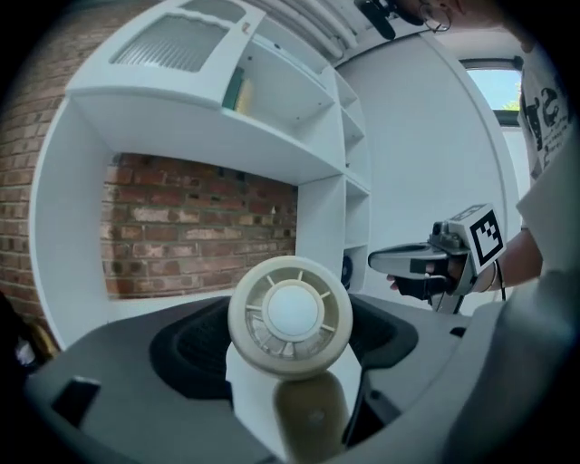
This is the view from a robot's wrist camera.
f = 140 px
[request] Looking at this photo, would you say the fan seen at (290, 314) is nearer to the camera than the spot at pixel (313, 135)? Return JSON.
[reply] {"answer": true}
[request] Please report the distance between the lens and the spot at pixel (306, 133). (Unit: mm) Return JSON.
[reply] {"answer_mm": 559}
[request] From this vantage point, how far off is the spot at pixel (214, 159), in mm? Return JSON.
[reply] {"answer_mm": 375}
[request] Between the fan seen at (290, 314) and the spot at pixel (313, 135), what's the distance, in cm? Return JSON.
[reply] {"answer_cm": 66.6}
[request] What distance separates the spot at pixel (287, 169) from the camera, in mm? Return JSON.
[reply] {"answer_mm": 464}
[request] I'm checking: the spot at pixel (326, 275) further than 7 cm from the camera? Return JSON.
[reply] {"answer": true}
